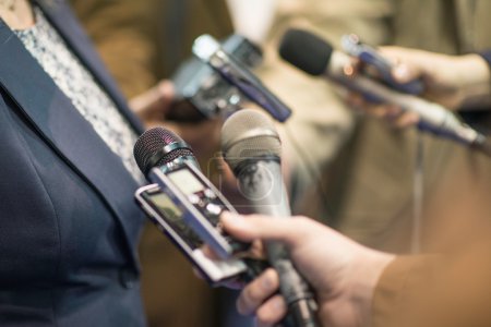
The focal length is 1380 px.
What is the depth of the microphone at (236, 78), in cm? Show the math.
Edges: (196, 38), (286, 120)
Actual size parallel to the image plane ≈ 11.8 cm
Apparent size = sqrt((286 - 196)^2 + (120 - 38)^2) = 122 px
Distance from the camera = focal length * actual size / apparent size = 1380 * 11.8 / 122 = 133.5 cm
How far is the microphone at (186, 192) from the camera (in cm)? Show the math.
Edges: (142, 134), (247, 251)
Actual size parallel to the image plane ≈ 12.9 cm
Apparent size = sqrt((247 - 142)^2 + (251 - 134)^2) = 157 px
Distance from the camera = focal length * actual size / apparent size = 1380 * 12.9 / 157 = 113.4 cm
